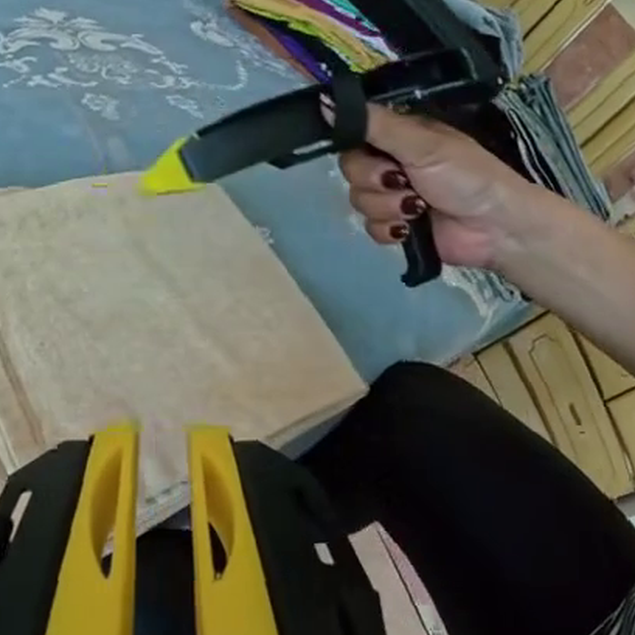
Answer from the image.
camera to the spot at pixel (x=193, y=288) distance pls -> 34.2cm
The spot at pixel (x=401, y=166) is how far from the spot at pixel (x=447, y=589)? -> 37.8cm
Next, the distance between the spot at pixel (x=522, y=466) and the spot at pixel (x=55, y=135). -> 56.0cm
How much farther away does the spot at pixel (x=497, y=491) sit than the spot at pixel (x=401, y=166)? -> 14.2cm
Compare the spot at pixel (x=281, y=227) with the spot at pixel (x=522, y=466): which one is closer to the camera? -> the spot at pixel (x=522, y=466)
